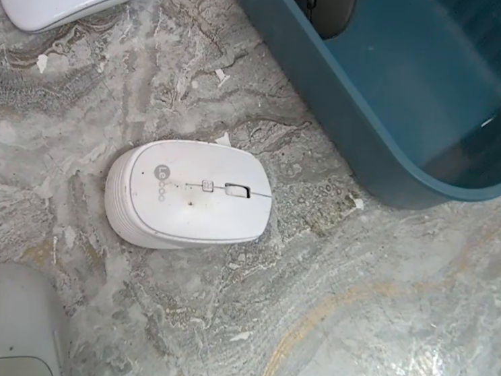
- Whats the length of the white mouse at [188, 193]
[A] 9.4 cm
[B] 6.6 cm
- [A]
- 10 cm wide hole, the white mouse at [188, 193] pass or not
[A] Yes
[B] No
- [A]
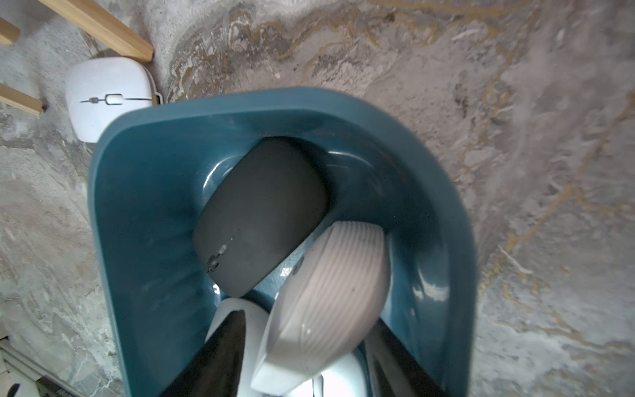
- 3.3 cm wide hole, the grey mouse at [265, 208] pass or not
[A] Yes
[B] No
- [B]
